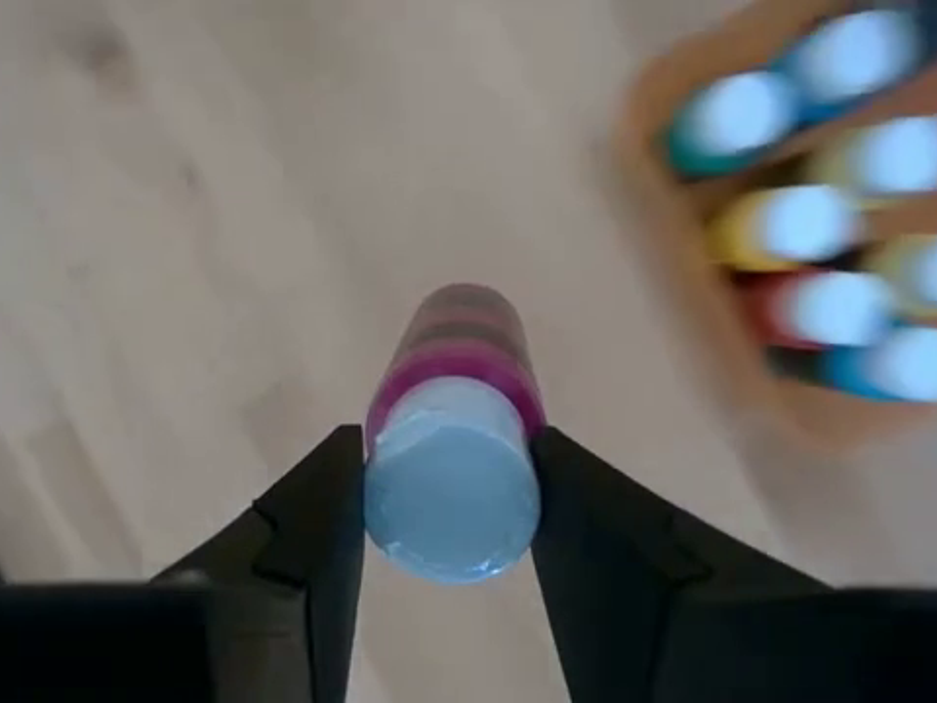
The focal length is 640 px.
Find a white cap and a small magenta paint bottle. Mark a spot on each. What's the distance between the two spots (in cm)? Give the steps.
White cap: pixel (924, 368), depth ~ 22.5 cm
Small magenta paint bottle: pixel (455, 416), depth ~ 9.1 cm
Offset in the image plane ~ 18.2 cm
Depth offset = 22.5 - 9.1 = 13.4 cm
Distance = sqrt(offset in the image plane**2 + depth offset**2) = sqrt(18.2**2 + 13.4**2) = 22.6 cm
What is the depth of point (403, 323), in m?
0.350
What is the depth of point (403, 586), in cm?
36.1
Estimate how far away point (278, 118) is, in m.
0.350
